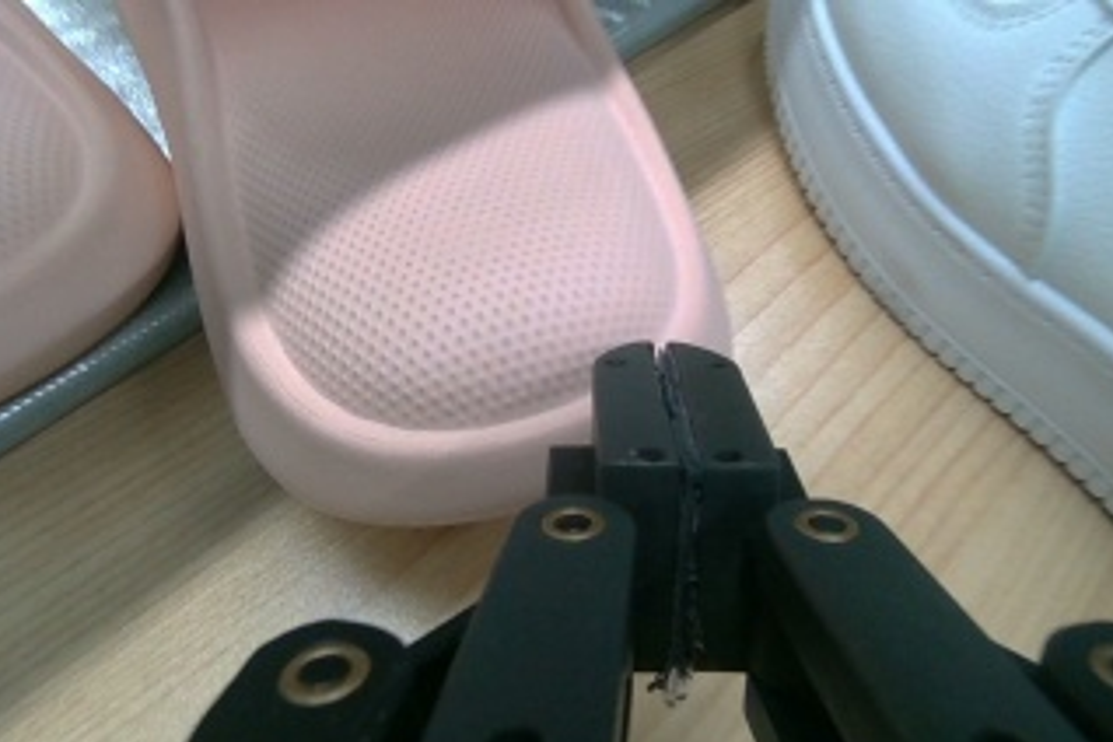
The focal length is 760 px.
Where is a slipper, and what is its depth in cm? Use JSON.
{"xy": [435, 215], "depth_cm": 12.6}
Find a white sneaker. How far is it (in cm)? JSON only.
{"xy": [1076, 159], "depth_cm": 14.0}
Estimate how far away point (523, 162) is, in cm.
13.4
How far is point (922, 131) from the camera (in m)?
0.16
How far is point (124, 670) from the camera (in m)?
0.13
